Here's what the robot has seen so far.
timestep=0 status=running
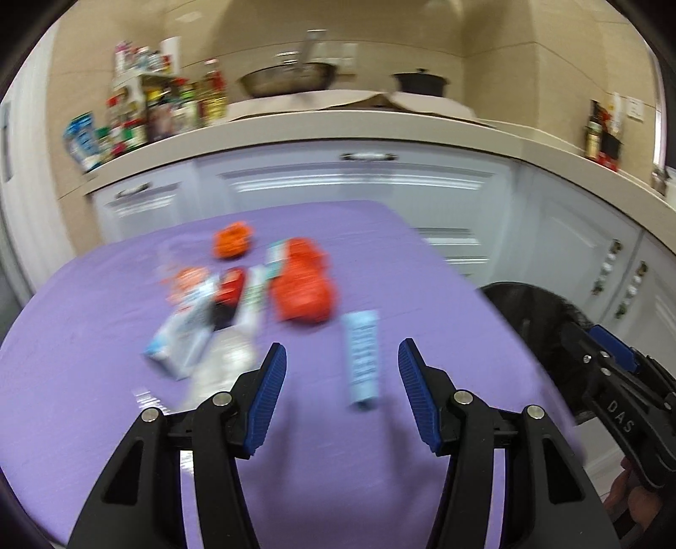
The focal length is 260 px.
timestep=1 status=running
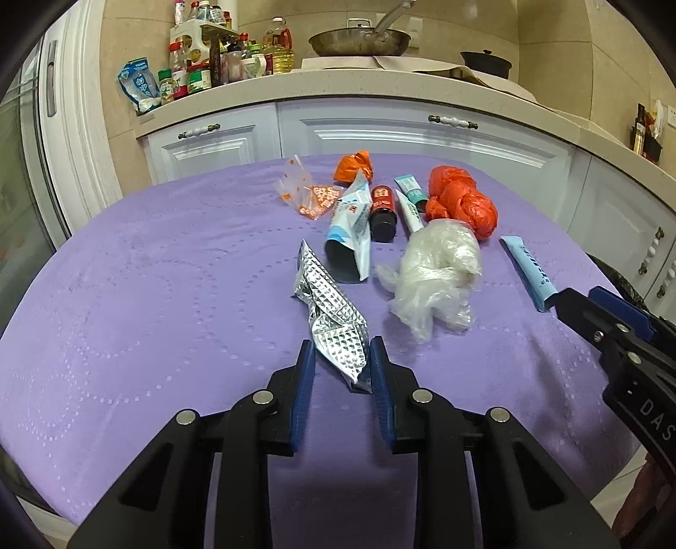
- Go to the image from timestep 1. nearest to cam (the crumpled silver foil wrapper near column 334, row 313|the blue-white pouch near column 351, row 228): the crumpled silver foil wrapper
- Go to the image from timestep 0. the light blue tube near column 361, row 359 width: 0.023m
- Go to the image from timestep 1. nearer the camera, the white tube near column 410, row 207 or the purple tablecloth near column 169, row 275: the purple tablecloth
